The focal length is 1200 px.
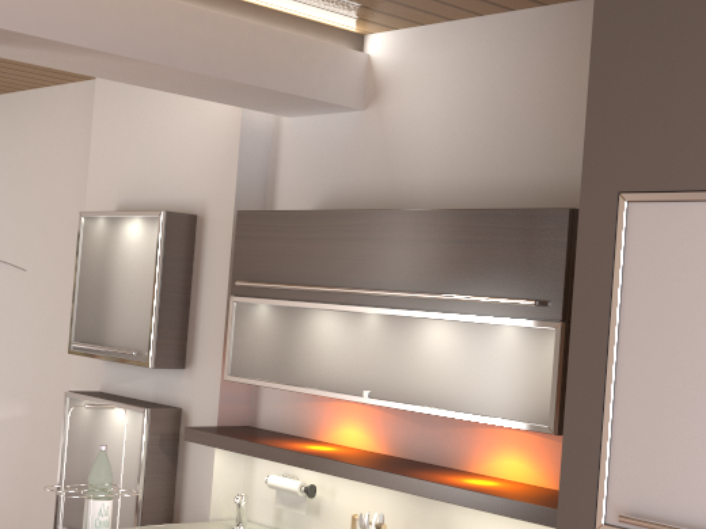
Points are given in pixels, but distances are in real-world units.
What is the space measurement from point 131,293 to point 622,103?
95.4 inches

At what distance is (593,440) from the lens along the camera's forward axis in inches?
109

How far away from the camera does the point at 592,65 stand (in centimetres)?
284

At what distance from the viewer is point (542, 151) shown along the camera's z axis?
3.67m

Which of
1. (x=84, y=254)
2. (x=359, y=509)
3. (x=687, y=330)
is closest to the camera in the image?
(x=687, y=330)

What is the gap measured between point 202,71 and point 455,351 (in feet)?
3.86

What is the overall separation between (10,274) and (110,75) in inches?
94.5

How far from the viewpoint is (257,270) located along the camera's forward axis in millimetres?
4096

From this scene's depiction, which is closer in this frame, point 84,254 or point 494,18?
point 494,18

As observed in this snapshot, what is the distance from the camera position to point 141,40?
11.7ft

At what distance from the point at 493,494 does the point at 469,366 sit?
1.17 ft

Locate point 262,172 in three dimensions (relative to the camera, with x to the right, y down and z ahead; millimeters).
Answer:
(-344, -349, 4568)

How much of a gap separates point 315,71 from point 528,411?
1.45 meters

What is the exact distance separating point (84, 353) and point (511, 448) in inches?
77.2

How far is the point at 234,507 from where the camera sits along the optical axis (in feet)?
14.8

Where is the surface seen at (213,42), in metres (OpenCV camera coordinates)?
(-0.44, -0.70, 3.76)

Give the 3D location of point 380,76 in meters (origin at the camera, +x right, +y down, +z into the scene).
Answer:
(0.09, -0.65, 4.19)

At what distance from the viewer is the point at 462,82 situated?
12.9 ft

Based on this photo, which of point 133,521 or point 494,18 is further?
point 133,521

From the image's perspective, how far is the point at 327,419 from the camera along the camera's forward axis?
13.9 feet

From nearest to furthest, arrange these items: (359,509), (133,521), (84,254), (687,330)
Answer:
(687,330)
(359,509)
(133,521)
(84,254)

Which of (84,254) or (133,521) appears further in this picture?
(84,254)

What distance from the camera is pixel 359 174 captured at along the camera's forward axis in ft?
13.9
